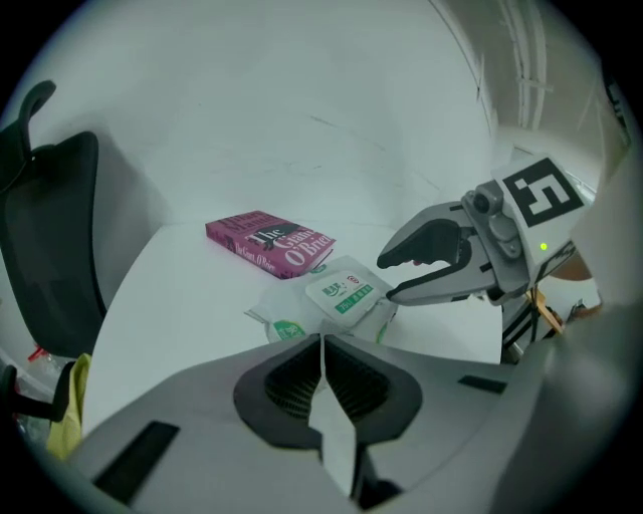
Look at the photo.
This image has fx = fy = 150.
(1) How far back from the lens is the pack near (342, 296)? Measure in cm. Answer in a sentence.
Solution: The depth of the pack near (342, 296) is 16 cm.
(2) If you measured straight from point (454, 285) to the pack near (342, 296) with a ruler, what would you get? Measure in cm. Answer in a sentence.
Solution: The actual distance between point (454, 285) and the pack near (342, 296) is close to 11 cm.
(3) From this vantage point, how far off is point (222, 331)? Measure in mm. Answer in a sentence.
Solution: The range from the camera to point (222, 331) is 138 mm.
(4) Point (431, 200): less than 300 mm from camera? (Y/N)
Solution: N.
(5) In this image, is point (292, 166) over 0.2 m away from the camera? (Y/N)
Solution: Y.
